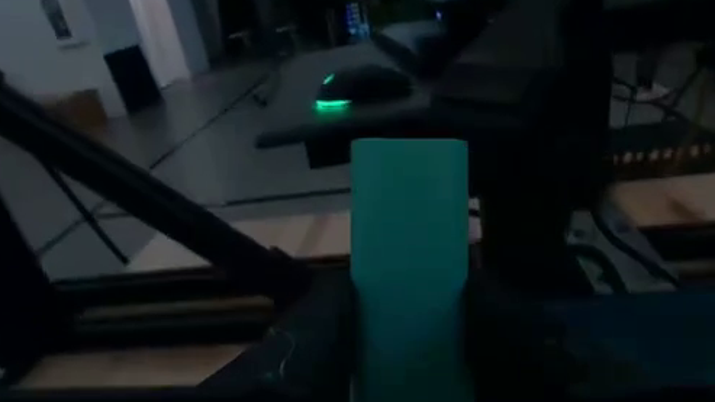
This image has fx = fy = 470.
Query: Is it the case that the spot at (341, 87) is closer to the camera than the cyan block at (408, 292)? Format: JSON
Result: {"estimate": false}
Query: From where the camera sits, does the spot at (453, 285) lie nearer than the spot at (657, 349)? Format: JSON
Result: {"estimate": true}
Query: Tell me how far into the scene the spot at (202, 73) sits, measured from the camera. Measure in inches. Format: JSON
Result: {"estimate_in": 215.2}
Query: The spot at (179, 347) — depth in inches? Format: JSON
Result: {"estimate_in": 13.2}
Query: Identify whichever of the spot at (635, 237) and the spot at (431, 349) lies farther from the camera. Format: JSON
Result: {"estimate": "spot at (635, 237)"}
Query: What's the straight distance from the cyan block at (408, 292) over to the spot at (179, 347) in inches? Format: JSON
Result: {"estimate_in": 11.4}
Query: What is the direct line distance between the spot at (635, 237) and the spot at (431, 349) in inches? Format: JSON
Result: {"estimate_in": 11.3}
